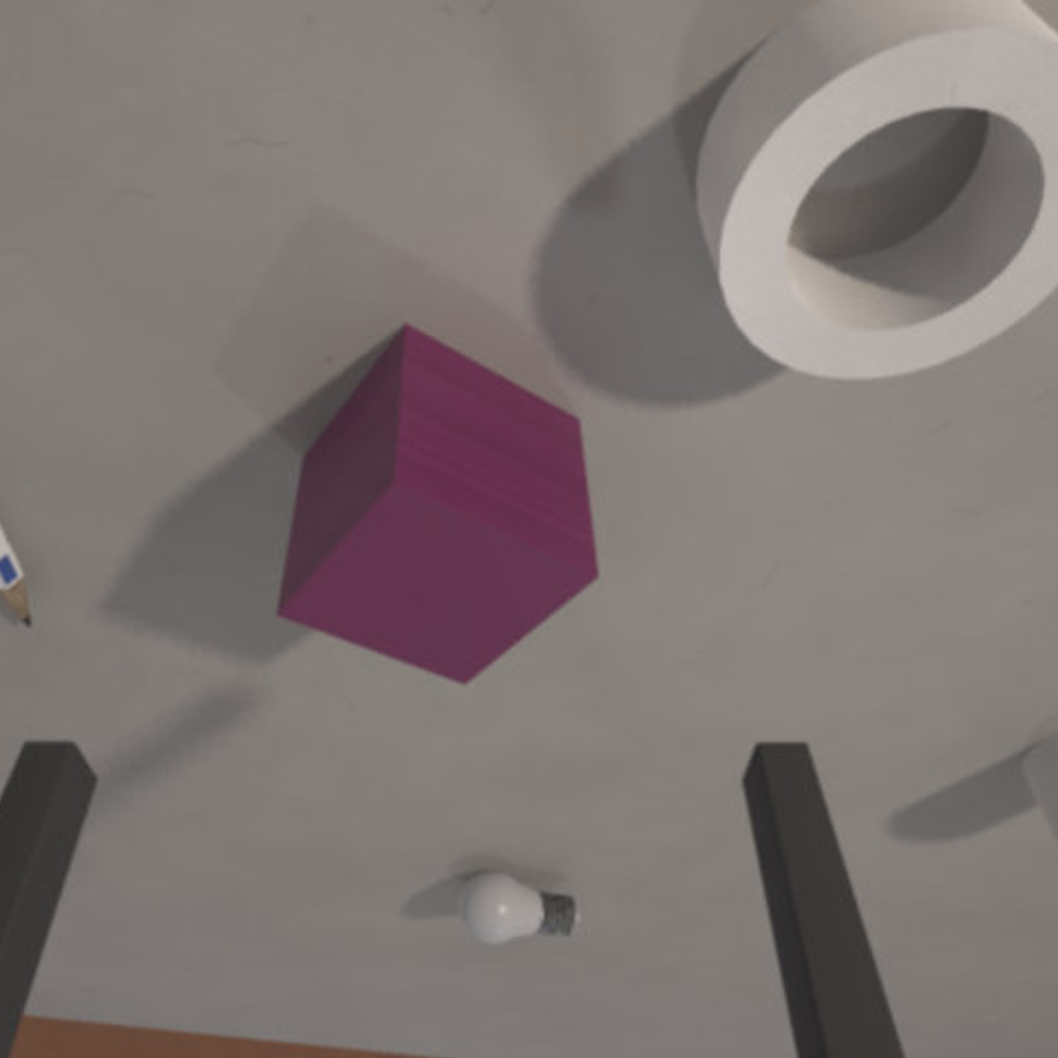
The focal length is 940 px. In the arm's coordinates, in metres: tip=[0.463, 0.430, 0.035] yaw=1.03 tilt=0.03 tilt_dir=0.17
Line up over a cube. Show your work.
Cube: at (438, 513)
Where the gripper would land: (424, 566)
Offset right in the picture ≈ 0.002 m
Offset up in the picture ≈ 0.012 m
Picture right, in the arm's axes = (cos(yaw), sin(yaw)) = (cos(1.03), sin(1.03)) = (0.515, 0.857)
Picture up, in the arm's axes = (-sin(yaw), cos(yaw)) = (-0.857, 0.515)
Move = offset right * picture right + offset up * picture up = 0.002 * (0.515, 0.857) + 0.012 * (-0.857, 0.515) = (-0.009, 0.008) m
Goal = tip + move = (0.463, 0.430) + (-0.009, 0.008) = (0.454, 0.438) m
Length of the move = sqrt((-0.009)^2 + 0.008^2) = 0.012 m
Lined up already (within 0.02 m)? 0.012 < 0.02, so yes
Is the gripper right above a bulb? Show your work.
Bulb: at (513, 911)
Where the gripper would land: (424, 566)
Offset right in the picture ≈ 0.017 m
Offset up in the picture ≈ -0.202 m
Picture right, in the arm's axes = (cos(yaw), sin(yaw)) = (cos(1.03), sin(1.03)) = (0.515, 0.857)
Picture up, in the arm's axes = (-sin(yaw), cos(yaw)) = (-0.857, 0.515)
Move = offset right * picture right + offset up * picture up = 0.017 * (0.515, 0.857) + (-0.202) * (-0.857, 0.515) = (0.182, -0.089) m
Goal = tip + move = (0.463, 0.430) + (0.182, -0.089) = (0.645, 0.341) m
Length of the move = sqrt(0.182^2 + (-0.089)^2) = 0.203 m
Lined up (within 0.02 m)? 0.203 >= 0.02, so no
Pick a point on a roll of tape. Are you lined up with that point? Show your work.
Roll of tape: at (964, 248)
Where the gripper would land: (424, 566)
Offset right in the picture ≈ 0.079 m
Offset up in the picture ≈ 0.037 m
Picture right, in the arm's axes = (cos(yaw), sin(yaw)) = (cos(1.03), sin(1.03)) = (0.515, 0.857)
Picture up, in the arm's axes = (-sin(yaw), cos(yaw)) = (-0.857, 0.515)
Move = offset right * picture right + offset up * picture up = 0.079 * (0.515, 0.857) + 0.037 * (-0.857, 0.515) = (0.009, 0.087) m
Goal = tip + move = (0.463, 0.430) + (0.009, 0.087) = (0.472, 0.517) m
Length of the move = sqrt(0.009^2 + 0.087^2) = 0.087 m
Lined up (within 0.02 m)? 0.087 >= 0.02, so no
